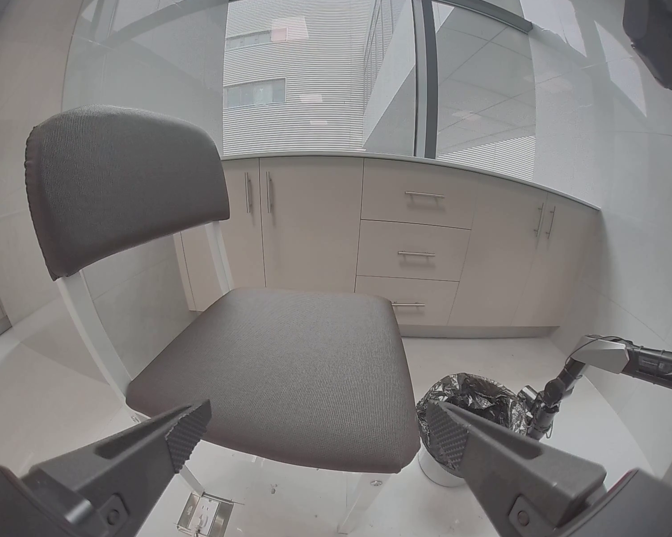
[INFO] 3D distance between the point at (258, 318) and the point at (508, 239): 1014 mm
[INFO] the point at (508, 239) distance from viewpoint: 865 mm
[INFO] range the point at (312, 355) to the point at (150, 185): 332 mm
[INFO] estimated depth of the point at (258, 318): 386 mm
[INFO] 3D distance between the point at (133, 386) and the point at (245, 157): 802 mm
